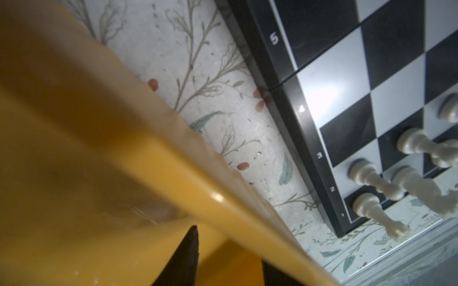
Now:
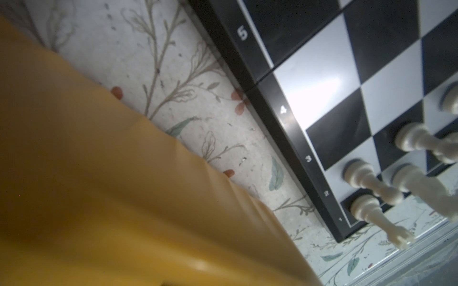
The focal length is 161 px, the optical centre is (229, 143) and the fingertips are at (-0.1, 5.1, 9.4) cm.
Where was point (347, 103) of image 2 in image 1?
[358, 107]
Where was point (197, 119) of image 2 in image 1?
[221, 113]
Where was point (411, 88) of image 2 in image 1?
[413, 97]
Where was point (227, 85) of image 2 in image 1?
[250, 84]
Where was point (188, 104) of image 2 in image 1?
[214, 99]
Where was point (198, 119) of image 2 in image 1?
[221, 113]
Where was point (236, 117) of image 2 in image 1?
[256, 114]
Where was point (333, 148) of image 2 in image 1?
[341, 147]
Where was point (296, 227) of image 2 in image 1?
[300, 221]
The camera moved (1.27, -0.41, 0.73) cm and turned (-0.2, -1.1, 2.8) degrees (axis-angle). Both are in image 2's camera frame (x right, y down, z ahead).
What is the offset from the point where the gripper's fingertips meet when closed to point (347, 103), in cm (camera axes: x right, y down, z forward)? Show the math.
Match in image 1: (358, 107)
Lens distortion: small
Corrected for the turn = (358, 107) rotated by (0.2, 1.1, -2.8) degrees = (361, 99)
Parallax in x = 361 - 347 = 14 px
Pixels from centre = 361 - 229 = 132 px
Depth = (focal length × move right - pixels from centre × move ahead) / parallax = (161 × 1.27 - 132 × 0.73) / 14 = (204.47 - 96.36) / 14 = 108.11 / 14 = 7.7 cm
Right of the camera = (x - centre x) × depth / focal length = (347 - 229) × 7.7 / 161 = 5.6 cm
Down from the camera = (y - centre y) × depth / focal length = (103 - 143) × 7.7 / 161 = -1.9 cm
Offset = (right, down, depth) - fingertips = (5.6, -1.9, 7.7) - (-0.1, 5.1, 9.4) = (5.7, -7.0, -1.7) cm
If I closed now, would that point be between the fingertips? no
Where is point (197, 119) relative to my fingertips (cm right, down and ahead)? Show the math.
Match in image 1: (221, 113)
Lens distortion: small
Corrected for the turn = (221, 113) rotated by (0.2, 1.1, -2.8) degrees = (223, 113)
Parallax in x = 223 - 197 = 26 px
Pixels from centre = 223 - 229 = -6 px
Depth = (focal length × move right - pixels from centre × move ahead) / parallax = (161 × 1.27 - (-6) × 0.73) / 26 = (204.47 - (-4.38)) / 26 = 208.85 / 26 = 8.0 cm
Right of the camera = (x - centre x) × depth / focal length = (197 - 229) × 8.0 / 161 = -1.6 cm
Down from the camera = (y - centre y) × depth / focal length = (119 - 143) × 8.0 / 161 = -1.2 cm
Offset = (right, down, depth) - fingertips = (-1.6, -1.2, 8.0) - (-0.1, 5.1, 9.4) = (-1.5, -6.3, -1.4) cm
If I closed now, would that point be between the fingertips? no
